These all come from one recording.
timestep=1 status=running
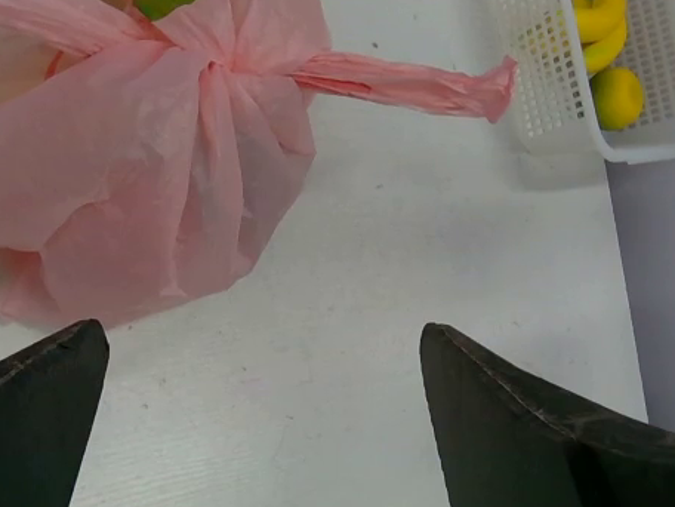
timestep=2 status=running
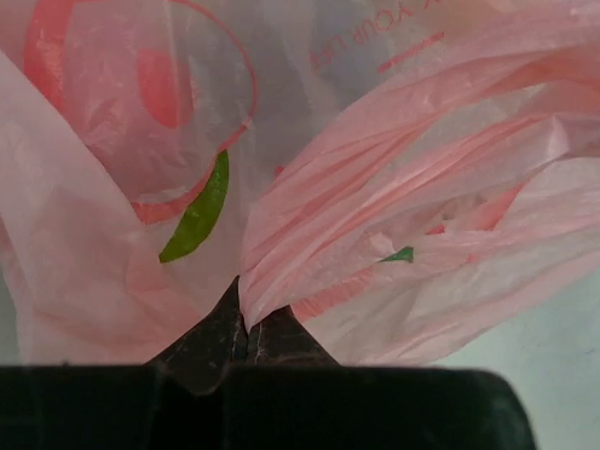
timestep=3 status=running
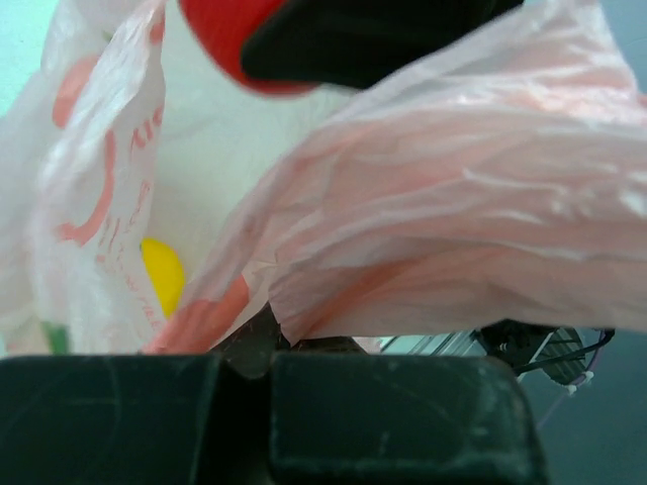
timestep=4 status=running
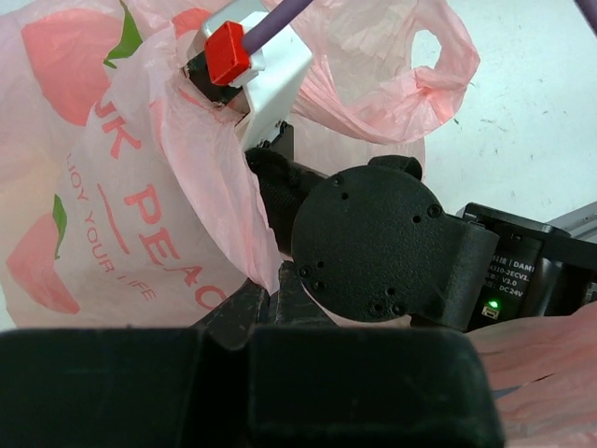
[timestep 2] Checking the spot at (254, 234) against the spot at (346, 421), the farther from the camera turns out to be the spot at (254, 234).
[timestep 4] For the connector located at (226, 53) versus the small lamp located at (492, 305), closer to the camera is the connector.
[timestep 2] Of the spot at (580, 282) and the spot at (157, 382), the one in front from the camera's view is the spot at (157, 382).
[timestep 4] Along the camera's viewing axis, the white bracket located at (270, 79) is 166mm out.
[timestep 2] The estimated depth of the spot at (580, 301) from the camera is 342mm.
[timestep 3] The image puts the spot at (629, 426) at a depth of 488mm.
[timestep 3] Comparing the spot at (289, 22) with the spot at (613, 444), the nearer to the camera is the spot at (289, 22).
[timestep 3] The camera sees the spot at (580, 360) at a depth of 495mm.
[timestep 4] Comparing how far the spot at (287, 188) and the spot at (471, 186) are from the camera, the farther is the spot at (471, 186).
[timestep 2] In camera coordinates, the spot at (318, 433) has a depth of 32mm.
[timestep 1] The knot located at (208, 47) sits 300mm from the camera.
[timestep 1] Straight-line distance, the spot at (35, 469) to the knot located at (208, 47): 246mm.
